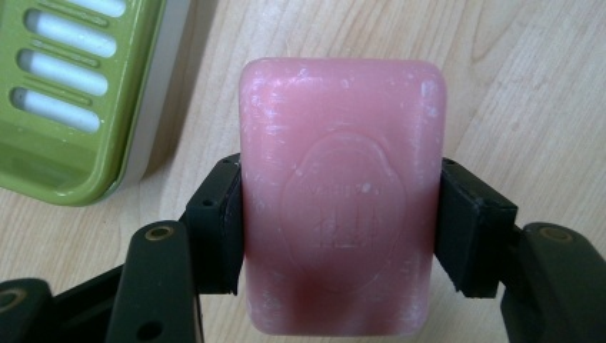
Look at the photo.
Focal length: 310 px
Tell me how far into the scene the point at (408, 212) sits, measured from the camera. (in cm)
The point at (408, 212) sits about 7.0 cm away.

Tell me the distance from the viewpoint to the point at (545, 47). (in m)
It's about 0.135 m away.

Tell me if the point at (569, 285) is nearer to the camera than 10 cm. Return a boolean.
True

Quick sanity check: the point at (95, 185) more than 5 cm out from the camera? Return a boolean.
True

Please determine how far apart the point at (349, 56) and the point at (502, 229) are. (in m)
About 0.101 m.

